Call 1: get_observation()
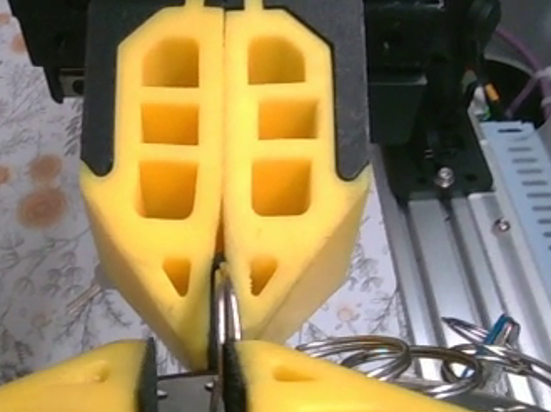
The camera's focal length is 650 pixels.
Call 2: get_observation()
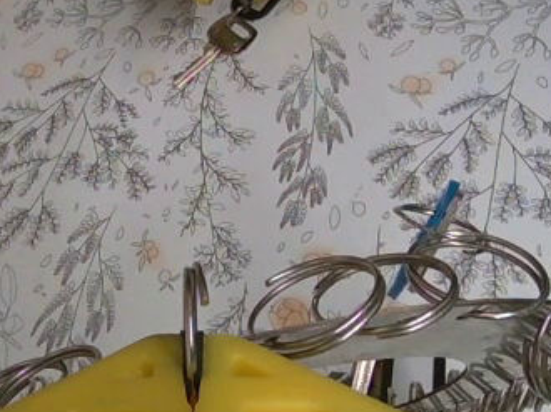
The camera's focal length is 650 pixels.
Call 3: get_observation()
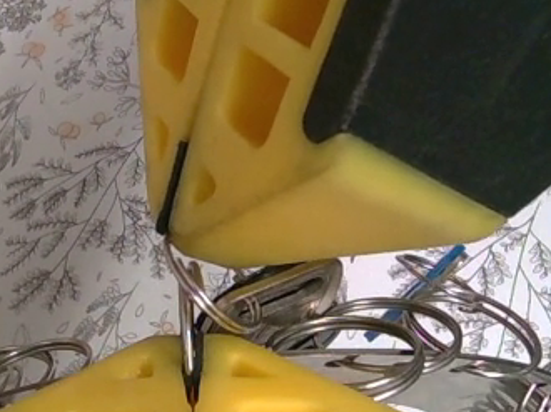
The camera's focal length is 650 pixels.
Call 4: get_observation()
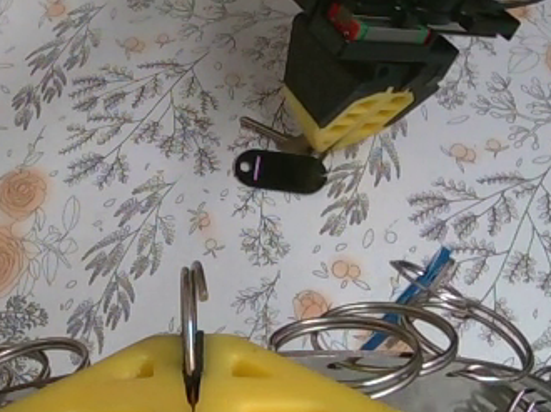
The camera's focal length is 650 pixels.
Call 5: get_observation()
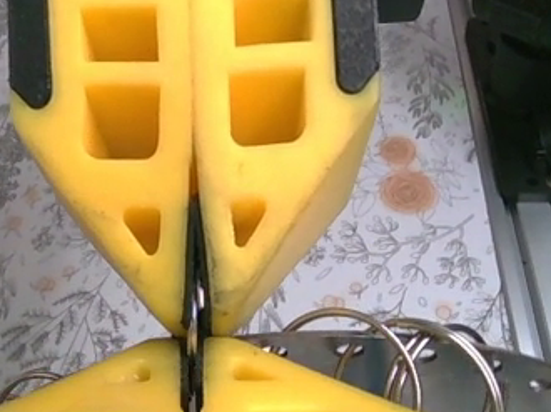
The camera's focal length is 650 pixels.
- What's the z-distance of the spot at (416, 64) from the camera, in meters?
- The camera sees the spot at (416, 64) at a depth of 0.576 m.
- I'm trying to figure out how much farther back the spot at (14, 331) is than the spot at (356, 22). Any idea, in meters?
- How much farther the spot at (14, 331) is than the spot at (356, 22) from the camera: 0.352 m.
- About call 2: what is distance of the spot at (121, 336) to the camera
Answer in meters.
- The photo places the spot at (121, 336) at a depth of 0.280 m.
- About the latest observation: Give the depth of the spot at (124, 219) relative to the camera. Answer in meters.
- The spot at (124, 219) lies at roughly 0.085 m from the camera.
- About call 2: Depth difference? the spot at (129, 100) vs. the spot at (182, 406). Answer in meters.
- The spot at (129, 100) sits deeper in the scene than the spot at (182, 406), by 0.255 m.
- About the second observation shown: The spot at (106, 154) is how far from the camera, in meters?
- Seen from the camera, the spot at (106, 154) lies at a depth of 0.317 m.
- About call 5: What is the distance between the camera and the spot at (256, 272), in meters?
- Looking through the camera, the spot at (256, 272) is about 0.086 m away.
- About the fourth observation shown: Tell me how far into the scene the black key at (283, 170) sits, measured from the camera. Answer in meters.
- Seen from the camera, the black key at (283, 170) lies at a depth of 0.348 m.
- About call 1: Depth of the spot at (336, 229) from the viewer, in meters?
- The z-distance from the camera to the spot at (336, 229) is 0.112 m.
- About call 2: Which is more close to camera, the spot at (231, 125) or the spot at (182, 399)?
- Of the spot at (231, 125) and the spot at (182, 399), the shallower in depth is the spot at (182, 399).
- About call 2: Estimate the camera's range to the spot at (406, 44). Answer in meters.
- Relative to the camera, the spot at (406, 44) sits at a depth of 0.328 m.
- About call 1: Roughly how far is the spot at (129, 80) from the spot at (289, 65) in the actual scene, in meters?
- Taking depth into account, the spot at (129, 80) and the spot at (289, 65) are 0.031 m apart.
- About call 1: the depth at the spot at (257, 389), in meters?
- From the lens, the spot at (257, 389) is about 0.077 m away.
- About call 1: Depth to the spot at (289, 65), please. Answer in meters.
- The range from the camera to the spot at (289, 65) is 0.124 m.
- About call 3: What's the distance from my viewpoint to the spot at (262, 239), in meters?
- The spot at (262, 239) has a depth from the camera of 0.084 m.
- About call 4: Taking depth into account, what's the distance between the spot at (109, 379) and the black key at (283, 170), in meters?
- The spot at (109, 379) and the black key at (283, 170) sit about 0.274 m from each other.
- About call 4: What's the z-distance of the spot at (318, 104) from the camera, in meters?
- The scene depth at the spot at (318, 104) is 0.313 m.
